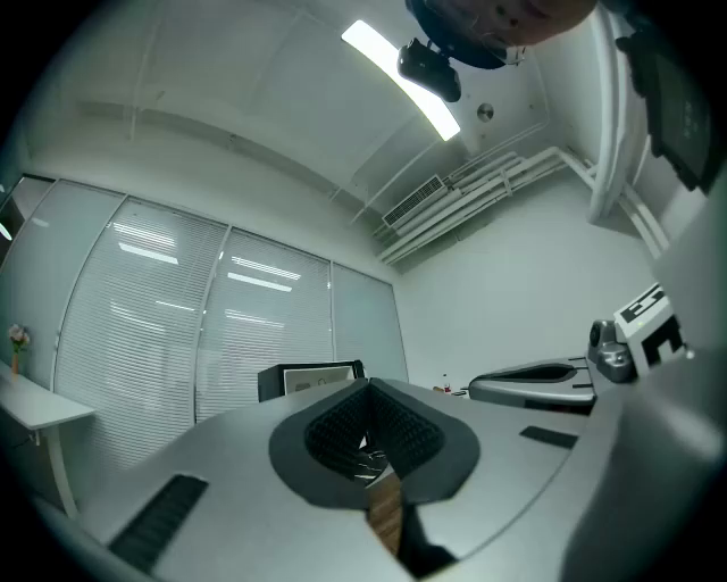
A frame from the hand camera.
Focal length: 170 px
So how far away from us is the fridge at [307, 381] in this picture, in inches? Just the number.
33.6

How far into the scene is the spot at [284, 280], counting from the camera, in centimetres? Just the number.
145.3

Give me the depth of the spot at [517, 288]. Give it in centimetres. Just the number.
153.7

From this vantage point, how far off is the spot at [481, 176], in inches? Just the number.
61.9

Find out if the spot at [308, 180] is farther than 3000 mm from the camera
no

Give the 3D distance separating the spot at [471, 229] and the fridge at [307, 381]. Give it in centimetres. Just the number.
257.5

